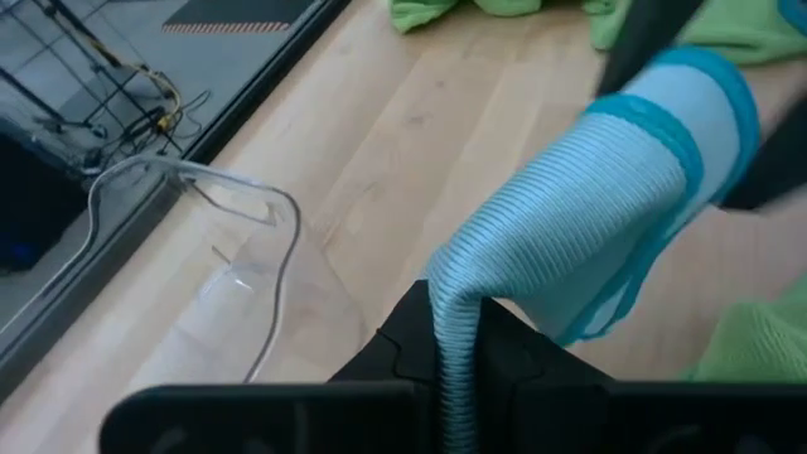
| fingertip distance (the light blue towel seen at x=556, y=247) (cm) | 3.7 |
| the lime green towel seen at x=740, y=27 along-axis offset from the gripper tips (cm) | 22.2 |
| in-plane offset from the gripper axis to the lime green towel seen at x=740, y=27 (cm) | 22.5 to the right, 9.3 up |
